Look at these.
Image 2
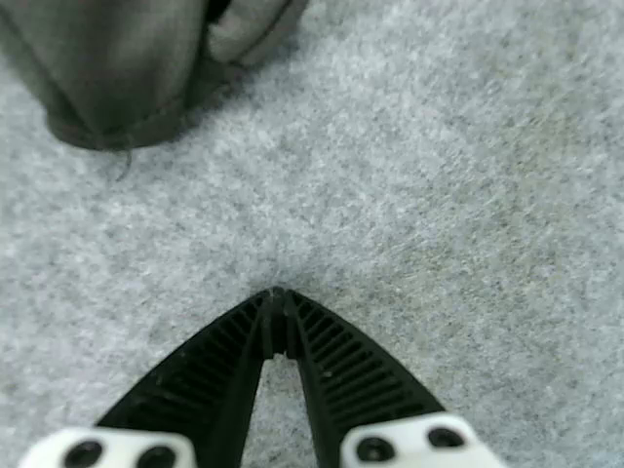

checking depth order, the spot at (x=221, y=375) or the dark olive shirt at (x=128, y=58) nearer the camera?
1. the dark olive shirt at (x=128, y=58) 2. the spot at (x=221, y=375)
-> 1. the dark olive shirt at (x=128, y=58)
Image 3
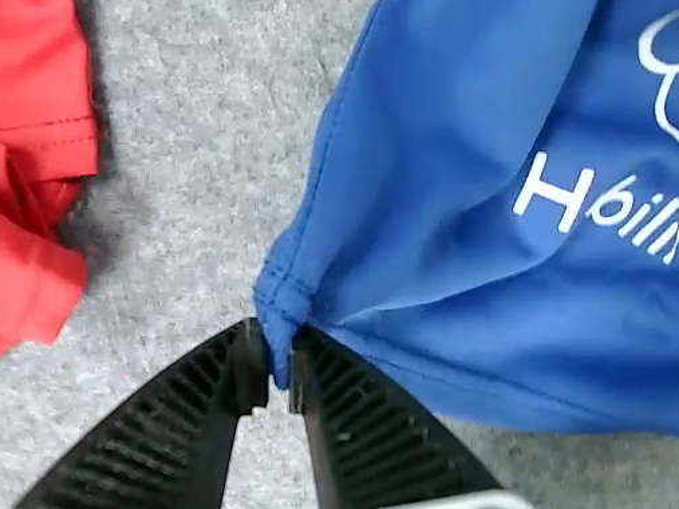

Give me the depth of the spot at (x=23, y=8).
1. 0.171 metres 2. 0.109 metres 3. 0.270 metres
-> 1. 0.171 metres
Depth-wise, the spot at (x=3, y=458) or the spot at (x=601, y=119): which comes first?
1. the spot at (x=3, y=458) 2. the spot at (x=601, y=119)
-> 2. the spot at (x=601, y=119)
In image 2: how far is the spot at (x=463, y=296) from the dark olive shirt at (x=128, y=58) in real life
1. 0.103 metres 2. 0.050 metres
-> 1. 0.103 metres
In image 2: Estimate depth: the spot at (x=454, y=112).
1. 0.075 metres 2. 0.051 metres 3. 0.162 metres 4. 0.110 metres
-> 4. 0.110 metres
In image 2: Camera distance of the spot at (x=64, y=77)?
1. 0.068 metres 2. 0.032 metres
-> 1. 0.068 metres
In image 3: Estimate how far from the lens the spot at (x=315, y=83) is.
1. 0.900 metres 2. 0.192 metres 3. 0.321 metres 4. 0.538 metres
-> 2. 0.192 metres
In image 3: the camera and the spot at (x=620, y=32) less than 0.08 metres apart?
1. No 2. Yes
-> 1. No
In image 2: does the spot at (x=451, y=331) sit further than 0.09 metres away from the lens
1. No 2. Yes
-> 2. Yes
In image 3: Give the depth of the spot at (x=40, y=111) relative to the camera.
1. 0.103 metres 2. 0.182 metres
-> 2. 0.182 metres
